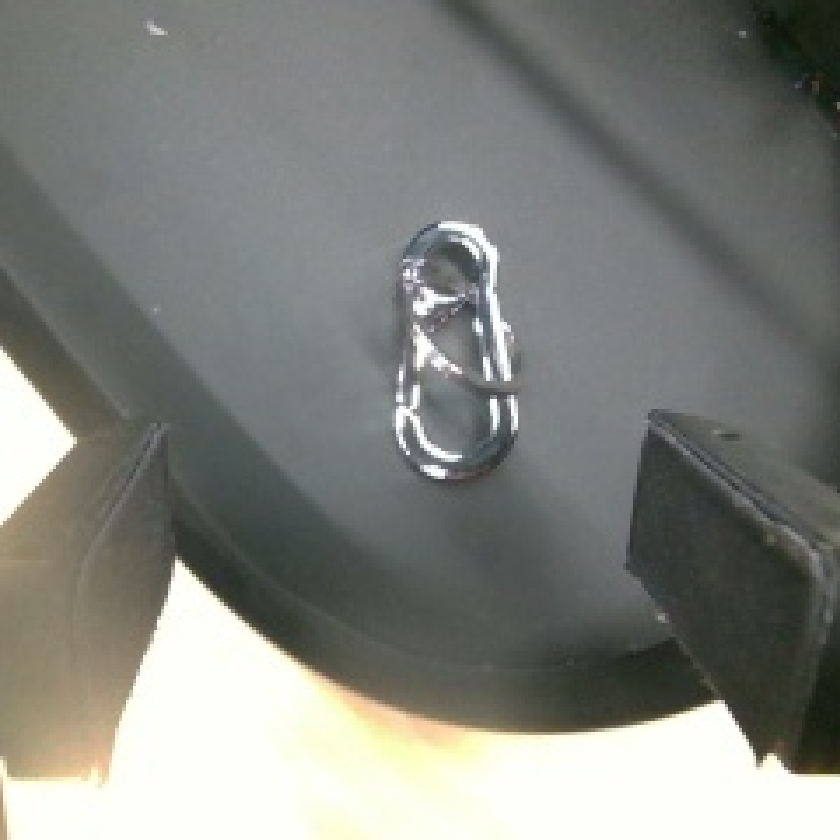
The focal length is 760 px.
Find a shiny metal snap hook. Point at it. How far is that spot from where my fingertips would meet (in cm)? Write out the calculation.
Where the fingertips would meet: pixel (398, 463), depth ≈ 11.2 cm
Shiny metal snap hook: pixel (449, 260), depth ≈ 15.1 cm
Ahead = object depth - fingertip depth = 15.1 - 11.2 = 3.9 cm
Right of the fingertips ≈ 1.3 cm
Down from the fingertips ≈ -3.8 cm
Total distance = sqrt(ahead^2 + right^2 + down^2) = sqrt(3.9^2 + 1.3^2 + (-3.8)^2) = 5.6 cm
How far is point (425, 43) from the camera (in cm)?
15.3
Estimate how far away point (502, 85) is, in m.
0.15
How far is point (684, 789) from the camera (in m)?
0.15
